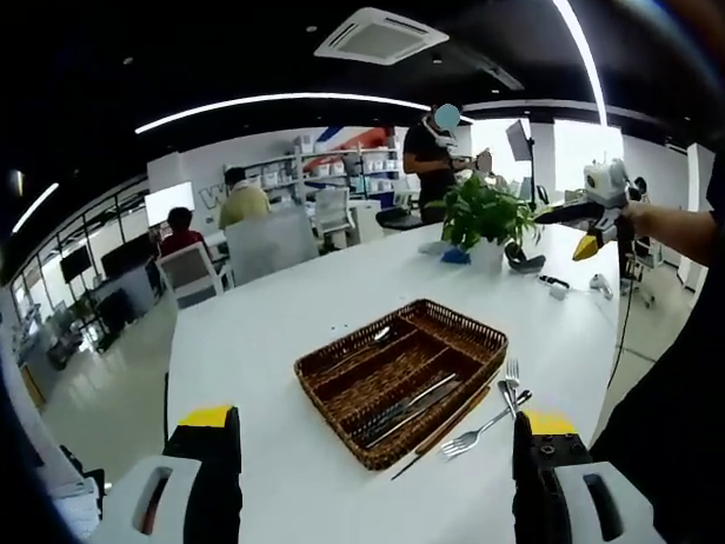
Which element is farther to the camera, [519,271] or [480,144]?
[480,144]

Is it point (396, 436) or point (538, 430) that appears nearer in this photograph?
point (538, 430)

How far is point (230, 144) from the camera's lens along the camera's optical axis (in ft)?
13.964

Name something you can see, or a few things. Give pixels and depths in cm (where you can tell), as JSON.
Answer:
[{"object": "white table", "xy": [284, 329], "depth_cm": 63.6}, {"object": "brown wicker cutlery tray", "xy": [404, 377]}, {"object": "spoon", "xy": [378, 336], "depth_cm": 52.6}, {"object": "dark knife", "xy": [437, 439], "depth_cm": 28.8}, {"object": "potted green plant", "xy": [484, 219], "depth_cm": 72.2}]

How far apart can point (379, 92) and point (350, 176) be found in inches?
75.51

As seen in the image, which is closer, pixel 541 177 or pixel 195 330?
pixel 195 330

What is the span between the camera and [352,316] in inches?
25.82

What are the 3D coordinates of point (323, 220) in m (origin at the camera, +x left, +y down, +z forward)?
(0.495, -0.641, 3.038)

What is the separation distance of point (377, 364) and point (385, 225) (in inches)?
64.21

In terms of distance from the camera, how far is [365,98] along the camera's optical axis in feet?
11.831

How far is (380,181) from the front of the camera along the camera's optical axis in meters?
5.455

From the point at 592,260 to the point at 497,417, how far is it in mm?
1043

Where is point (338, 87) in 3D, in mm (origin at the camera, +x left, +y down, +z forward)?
(479, -3212, 3430)

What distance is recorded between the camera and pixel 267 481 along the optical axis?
24.4 cm

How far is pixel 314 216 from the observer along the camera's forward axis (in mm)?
3043

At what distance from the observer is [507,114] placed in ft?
13.140

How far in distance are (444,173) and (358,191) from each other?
2.883 meters

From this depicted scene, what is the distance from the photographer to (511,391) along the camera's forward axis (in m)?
0.339
